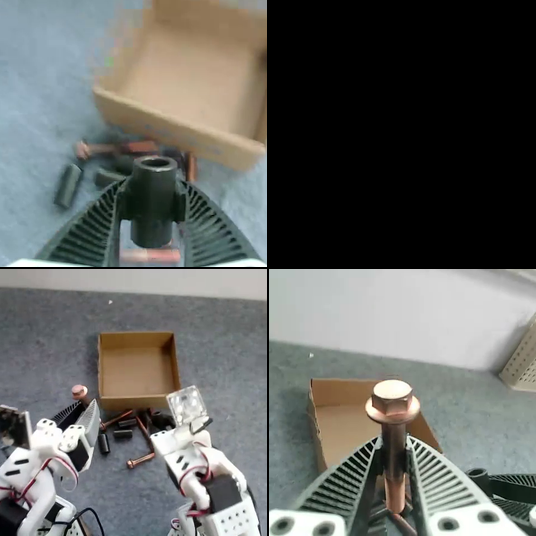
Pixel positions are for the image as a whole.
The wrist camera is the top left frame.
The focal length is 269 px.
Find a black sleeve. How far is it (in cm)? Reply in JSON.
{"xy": [153, 199], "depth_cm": 10.8}
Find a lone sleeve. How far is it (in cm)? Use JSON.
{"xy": [68, 184], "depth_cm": 23.0}
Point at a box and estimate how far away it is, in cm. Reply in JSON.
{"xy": [180, 130], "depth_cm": 23.1}
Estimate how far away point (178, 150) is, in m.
0.260
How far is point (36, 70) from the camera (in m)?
0.293
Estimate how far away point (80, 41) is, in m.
0.311
